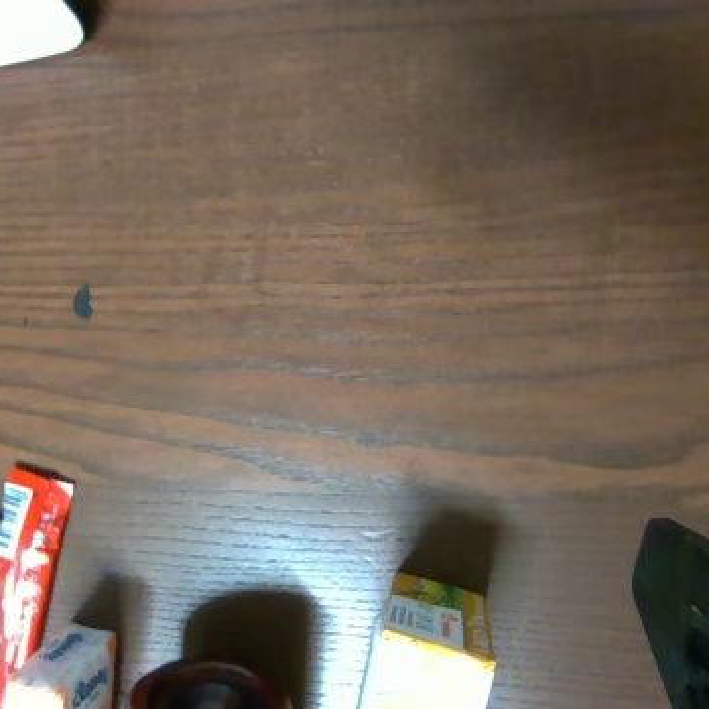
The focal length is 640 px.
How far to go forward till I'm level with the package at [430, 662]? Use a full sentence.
Along where the gripper points, the separation between its tips and the package at [430, 662] is 7.6cm.
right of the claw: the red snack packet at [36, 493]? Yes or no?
No.
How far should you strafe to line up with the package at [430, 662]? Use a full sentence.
Taken left-right from the claw, the package at [430, 662] is located 4.3cm right.
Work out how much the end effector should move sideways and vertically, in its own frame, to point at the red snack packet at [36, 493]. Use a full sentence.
To line the gripper up with the red snack packet at [36, 493] in its own frame, it should move 12.4cm left and 11.3cm down.
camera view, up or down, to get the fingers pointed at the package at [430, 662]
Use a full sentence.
In the wrist camera image, pointing straight at the package at [430, 662] requires the gripper to move down.
